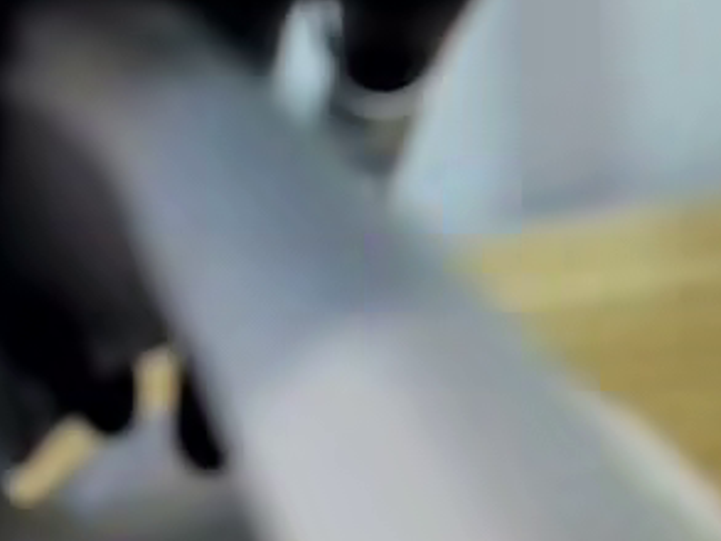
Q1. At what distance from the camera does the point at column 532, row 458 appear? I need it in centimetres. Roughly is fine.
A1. Maybe 5 cm.

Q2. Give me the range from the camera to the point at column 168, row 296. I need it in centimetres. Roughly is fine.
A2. I'd estimate 6 cm.

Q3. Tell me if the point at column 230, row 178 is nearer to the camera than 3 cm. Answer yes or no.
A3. No

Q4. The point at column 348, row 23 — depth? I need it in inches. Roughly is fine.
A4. The point at column 348, row 23 sits about 3 in away.

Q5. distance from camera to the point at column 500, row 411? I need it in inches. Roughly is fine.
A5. Roughly 2 in from the viewpoint.

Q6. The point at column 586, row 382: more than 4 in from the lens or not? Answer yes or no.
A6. Yes

